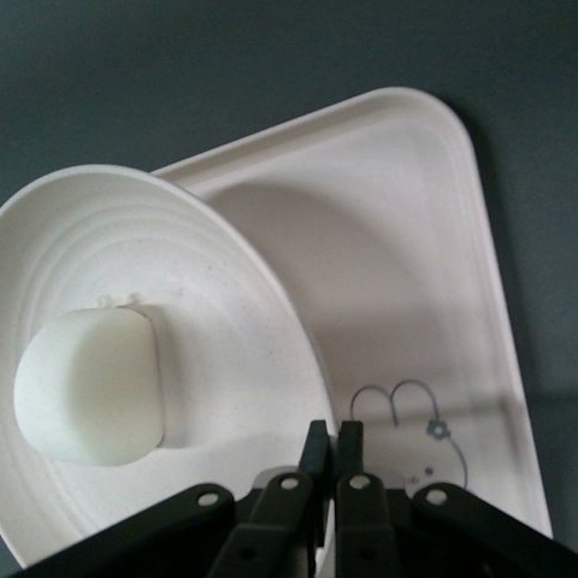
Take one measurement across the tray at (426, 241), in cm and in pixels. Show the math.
Real span: about 18.3 cm
Edges: (292, 123), (541, 475)
Apparent span = sqrt((541 - 292)^2 + (475 - 123)^2) = 431 px
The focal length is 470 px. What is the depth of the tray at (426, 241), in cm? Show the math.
Distance from the camera = focal length * real span / apparent span = 470 * 18.3 / 431 = 20.0 cm
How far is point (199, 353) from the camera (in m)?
0.176
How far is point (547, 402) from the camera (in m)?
0.190
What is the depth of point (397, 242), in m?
0.199
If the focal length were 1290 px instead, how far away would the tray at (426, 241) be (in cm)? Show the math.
Distance from the camera = focal length * real span / apparent span = 1290 * 18.3 / 431 = 54.8 cm
